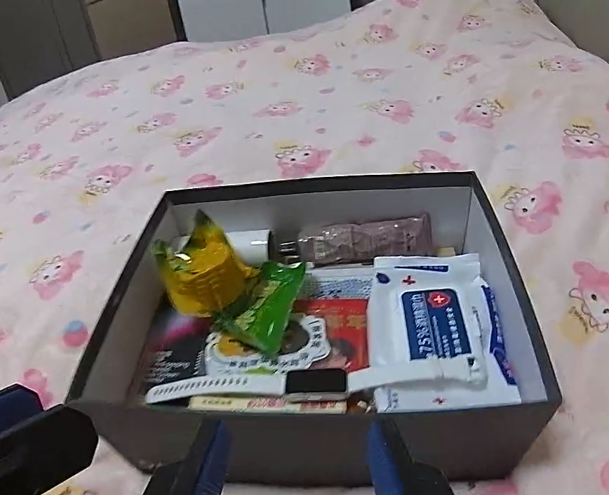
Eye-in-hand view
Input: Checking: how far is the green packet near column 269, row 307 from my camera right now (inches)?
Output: 13.4 inches
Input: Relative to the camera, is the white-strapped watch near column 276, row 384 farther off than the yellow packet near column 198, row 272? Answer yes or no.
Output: No
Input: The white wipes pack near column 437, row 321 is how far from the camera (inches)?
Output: 11.8 inches
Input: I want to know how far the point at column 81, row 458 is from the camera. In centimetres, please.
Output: 9.2 centimetres
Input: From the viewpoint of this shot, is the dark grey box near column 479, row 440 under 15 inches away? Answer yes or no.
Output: Yes
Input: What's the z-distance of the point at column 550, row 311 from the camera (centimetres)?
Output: 33.2 centimetres
